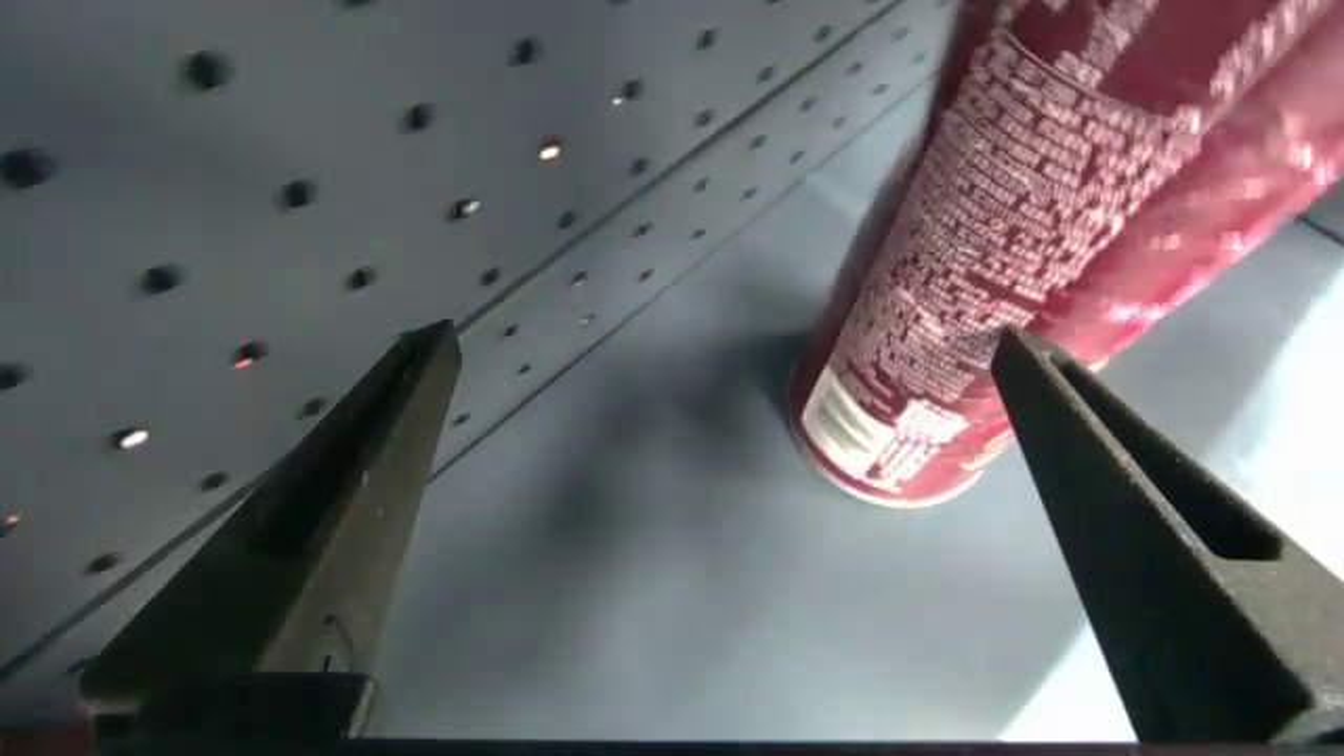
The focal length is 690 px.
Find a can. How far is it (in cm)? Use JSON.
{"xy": [1130, 139], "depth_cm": 8.9}
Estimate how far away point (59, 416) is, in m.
0.113
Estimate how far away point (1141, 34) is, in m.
0.080
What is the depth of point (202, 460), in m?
0.141
